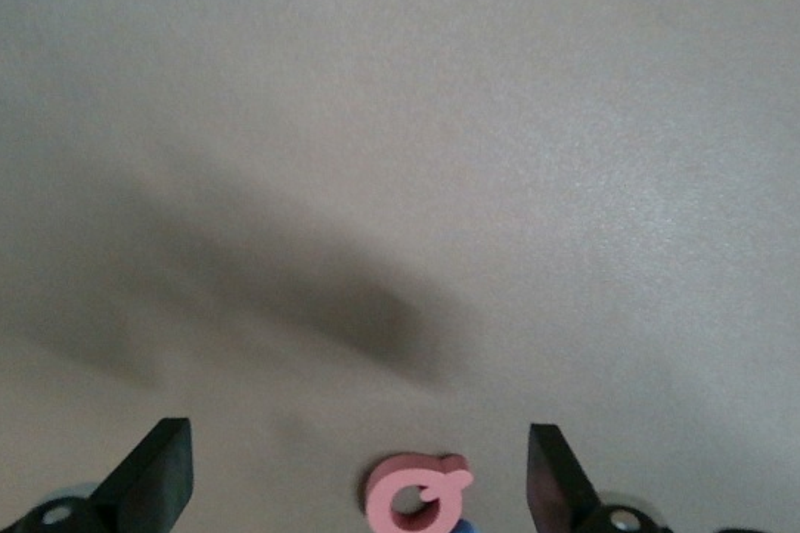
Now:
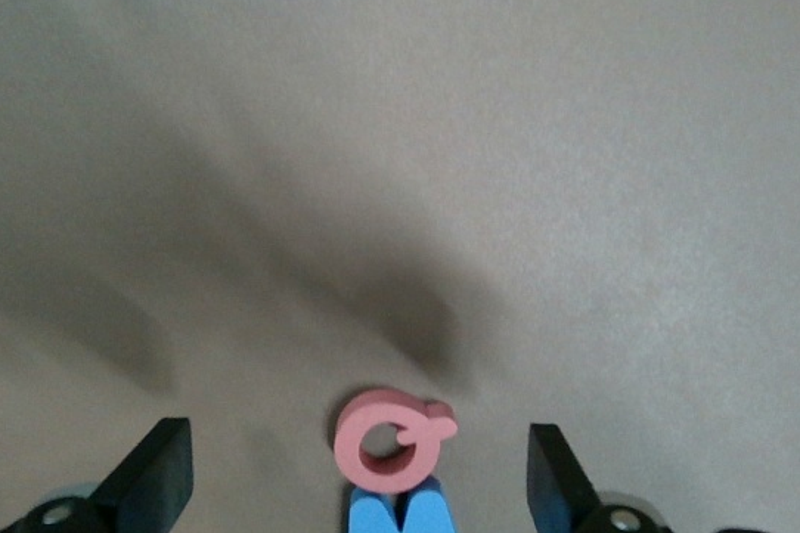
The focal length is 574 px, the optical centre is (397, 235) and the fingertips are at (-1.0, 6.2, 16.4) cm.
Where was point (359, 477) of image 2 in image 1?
out of view
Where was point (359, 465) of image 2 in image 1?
[393, 527]
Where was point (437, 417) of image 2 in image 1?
[453, 471]
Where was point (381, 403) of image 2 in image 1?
[401, 470]
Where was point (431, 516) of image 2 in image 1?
out of view
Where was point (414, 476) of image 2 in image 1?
[444, 526]
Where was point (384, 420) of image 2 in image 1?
[406, 484]
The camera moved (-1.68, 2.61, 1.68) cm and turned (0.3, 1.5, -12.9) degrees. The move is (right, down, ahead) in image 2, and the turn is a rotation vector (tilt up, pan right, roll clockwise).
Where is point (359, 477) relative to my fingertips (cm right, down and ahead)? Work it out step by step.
Match in image 1: out of view, so can't triangulate
Depth: about 17.9 cm
Right of the camera = (x - centre x) * depth / focal length = (359 - 397) * 17.9 / 574 = -1.2 cm
Down from the camera = (y - centre y) * depth / focal length = (477 - 235) * 17.9 / 574 = 7.5 cm
Offset = (right, down, depth) - fingertips = (-1.2, 7.5, 17.9) - (-1.0, 6.2, 16.4) = (-0.2, 1.3, 1.5) cm
Is that point where the fingertips would close? maybe
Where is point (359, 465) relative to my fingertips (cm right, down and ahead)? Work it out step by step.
Match in image 1: (393, 527)
Lens distortion: small
Without the rotation = (393, 527) rotated by (-0.3, -1.5, 12.9) degrees = (312, 521)
Parallax in y = 521 - 465 = 56 px
Pixels from centre = 521 - 235 = 286 px
Depth = (focal length * move down - pixels from centre * move ahead) / parallax = (574 * 2.61 - 286 * 1.68) / 56 = (1498.14 - 480.48) / 56 = 1017.66 / 56 = 18.2 cm
Right of the camera = (x - centre x) * depth / focal length = (359 - 397) * 18.2 / 574 = -1.2 cm
Down from the camera = (y - centre y) * depth / focal length = (465 - 235) * 18.2 / 574 = 7.3 cm
Offset = (right, down, depth) - fingertips = (-1.2, 7.3, 18.2) - (-1.0, 6.2, 16.4) = (-0.2, 1.1, 1.8) cm
Is that point where the fingertips would close? no
